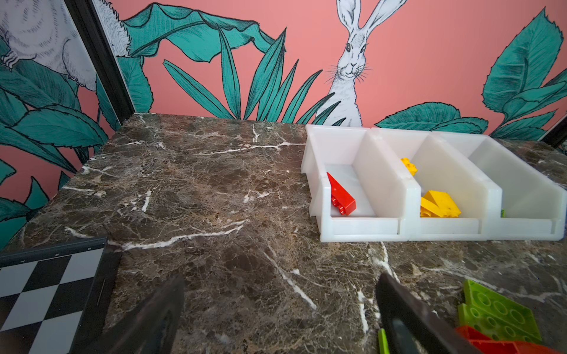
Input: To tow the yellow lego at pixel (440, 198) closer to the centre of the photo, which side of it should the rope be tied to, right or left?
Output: Left
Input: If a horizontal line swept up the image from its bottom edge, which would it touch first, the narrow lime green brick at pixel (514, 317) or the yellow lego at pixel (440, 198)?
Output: The narrow lime green brick
